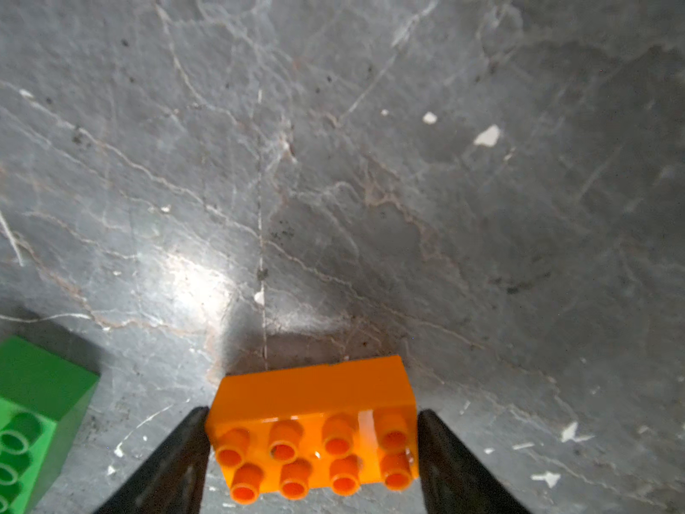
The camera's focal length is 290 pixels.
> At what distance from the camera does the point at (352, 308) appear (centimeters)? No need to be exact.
It's 9 centimeters away.
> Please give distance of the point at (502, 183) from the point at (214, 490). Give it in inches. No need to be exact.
About 6 inches.
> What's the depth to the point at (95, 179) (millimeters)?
75 millimeters, roughly.
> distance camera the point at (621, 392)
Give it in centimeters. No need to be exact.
It's roughly 11 centimeters from the lens.
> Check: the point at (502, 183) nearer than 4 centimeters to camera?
No
